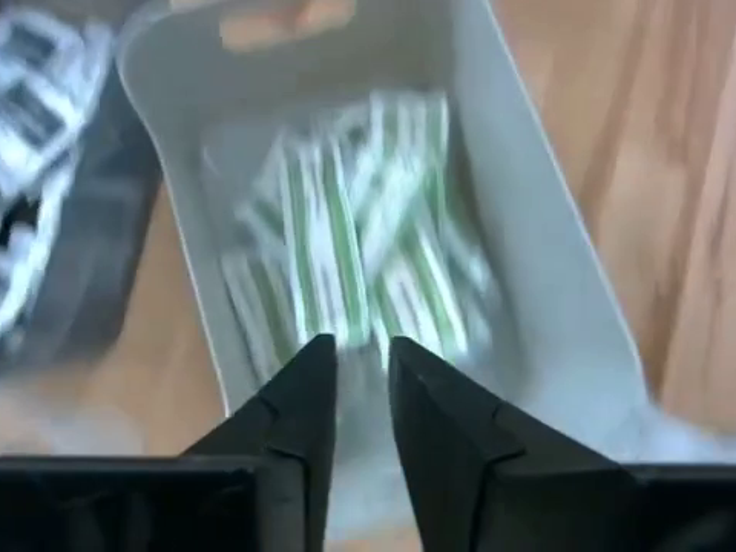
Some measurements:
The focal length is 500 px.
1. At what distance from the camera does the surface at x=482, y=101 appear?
~8.4in
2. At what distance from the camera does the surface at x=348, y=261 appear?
~8.1in
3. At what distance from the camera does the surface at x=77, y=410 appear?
~8.8in
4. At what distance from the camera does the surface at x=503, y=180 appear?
~8.5in
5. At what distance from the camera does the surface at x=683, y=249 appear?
~10.0in
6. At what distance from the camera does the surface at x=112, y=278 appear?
~9.0in
